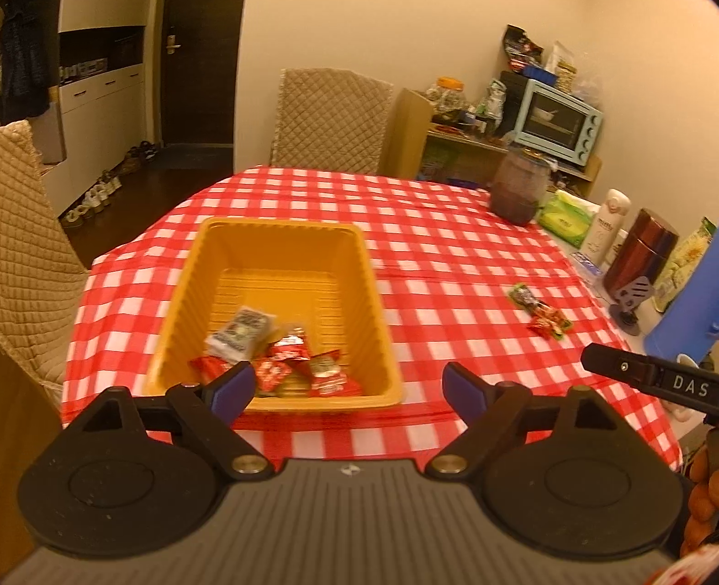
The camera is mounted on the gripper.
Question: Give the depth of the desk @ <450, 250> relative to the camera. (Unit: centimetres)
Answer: Approx. 58.3 centimetres

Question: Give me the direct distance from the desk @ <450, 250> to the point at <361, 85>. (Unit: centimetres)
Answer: Approx. 91.5 centimetres

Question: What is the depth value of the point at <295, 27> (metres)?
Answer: Approx. 1.095 metres

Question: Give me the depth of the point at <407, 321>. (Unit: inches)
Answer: Approx. 17.1 inches

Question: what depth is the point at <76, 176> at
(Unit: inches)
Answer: Approx. 62.9 inches

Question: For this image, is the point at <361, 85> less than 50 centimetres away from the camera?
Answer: No

